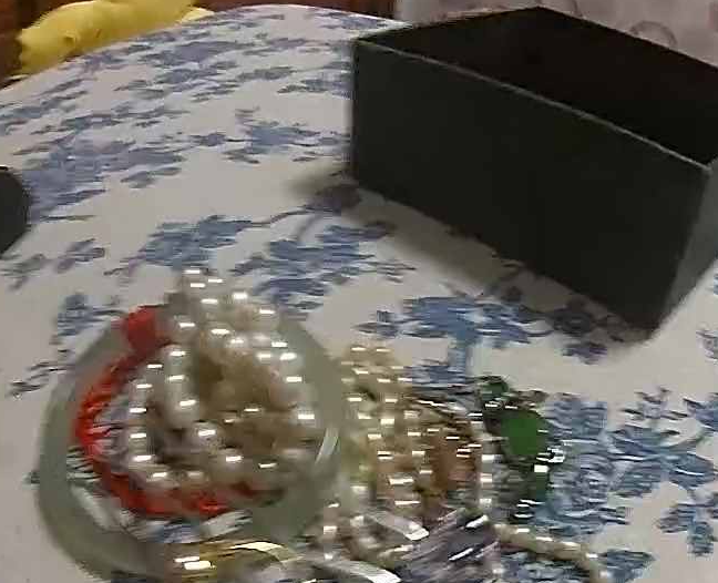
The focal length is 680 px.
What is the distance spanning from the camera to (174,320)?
154 mm

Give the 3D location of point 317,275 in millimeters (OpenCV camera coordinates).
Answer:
(-13, -5, 211)

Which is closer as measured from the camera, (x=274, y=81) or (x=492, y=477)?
(x=492, y=477)

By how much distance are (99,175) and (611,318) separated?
0.205 meters

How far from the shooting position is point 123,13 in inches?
25.13

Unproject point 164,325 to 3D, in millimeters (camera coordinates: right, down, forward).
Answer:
(-45, 7, 156)

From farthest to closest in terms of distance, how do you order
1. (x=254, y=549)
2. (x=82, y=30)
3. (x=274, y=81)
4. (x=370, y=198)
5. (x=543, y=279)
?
(x=82, y=30) > (x=274, y=81) > (x=370, y=198) > (x=543, y=279) > (x=254, y=549)

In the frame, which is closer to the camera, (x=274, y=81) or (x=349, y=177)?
(x=349, y=177)

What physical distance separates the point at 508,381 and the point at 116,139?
0.720 feet

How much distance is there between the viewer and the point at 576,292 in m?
0.209

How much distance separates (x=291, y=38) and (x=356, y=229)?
255 millimetres

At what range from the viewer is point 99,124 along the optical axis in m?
0.319

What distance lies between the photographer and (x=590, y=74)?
0.292 m

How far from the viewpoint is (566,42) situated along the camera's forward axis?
0.294m

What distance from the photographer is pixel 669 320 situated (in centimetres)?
20.1

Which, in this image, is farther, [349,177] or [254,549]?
[349,177]

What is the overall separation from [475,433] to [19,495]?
4.31 inches

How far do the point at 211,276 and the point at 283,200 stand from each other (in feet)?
0.174

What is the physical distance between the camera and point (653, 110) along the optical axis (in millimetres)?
276

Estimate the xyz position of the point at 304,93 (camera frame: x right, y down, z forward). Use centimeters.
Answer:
(-2.7, -10.3, 34.3)

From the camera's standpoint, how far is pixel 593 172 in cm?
18.5

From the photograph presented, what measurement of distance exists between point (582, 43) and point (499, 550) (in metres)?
0.244

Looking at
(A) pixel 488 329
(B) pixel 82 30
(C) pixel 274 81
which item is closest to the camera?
(A) pixel 488 329
